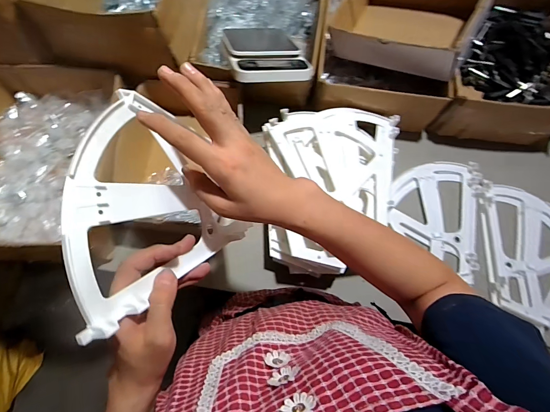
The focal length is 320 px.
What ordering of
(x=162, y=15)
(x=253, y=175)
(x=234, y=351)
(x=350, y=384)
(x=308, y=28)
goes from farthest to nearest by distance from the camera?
(x=308, y=28), (x=162, y=15), (x=234, y=351), (x=253, y=175), (x=350, y=384)

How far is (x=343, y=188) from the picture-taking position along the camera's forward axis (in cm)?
56.8

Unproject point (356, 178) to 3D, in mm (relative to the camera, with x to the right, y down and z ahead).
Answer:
(146, -50, 586)

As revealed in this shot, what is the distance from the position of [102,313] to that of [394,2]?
0.776m

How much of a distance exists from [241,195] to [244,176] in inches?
0.74

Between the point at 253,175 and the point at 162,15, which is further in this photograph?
the point at 162,15

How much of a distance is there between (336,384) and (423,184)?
533 millimetres

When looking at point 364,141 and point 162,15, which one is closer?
point 162,15

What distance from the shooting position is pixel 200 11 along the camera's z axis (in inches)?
24.68

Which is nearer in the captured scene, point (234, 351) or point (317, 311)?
point (234, 351)

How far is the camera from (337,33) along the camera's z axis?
2.266 feet

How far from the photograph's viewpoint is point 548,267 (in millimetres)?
649

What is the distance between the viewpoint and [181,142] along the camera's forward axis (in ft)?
0.936

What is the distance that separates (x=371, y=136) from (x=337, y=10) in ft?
0.916

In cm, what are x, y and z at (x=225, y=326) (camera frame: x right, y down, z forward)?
(-6.8, 16.5, 43.4)

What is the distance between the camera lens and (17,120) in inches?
24.75

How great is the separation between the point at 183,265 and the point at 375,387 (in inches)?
8.89

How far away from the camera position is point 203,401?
279 millimetres

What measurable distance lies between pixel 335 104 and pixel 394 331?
0.472m

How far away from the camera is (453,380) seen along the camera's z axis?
245 millimetres

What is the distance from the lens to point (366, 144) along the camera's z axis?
0.623 metres

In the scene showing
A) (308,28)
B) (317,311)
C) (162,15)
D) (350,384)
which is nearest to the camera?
(350,384)

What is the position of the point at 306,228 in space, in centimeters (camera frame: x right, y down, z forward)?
(3.2, 2.3, 33.4)
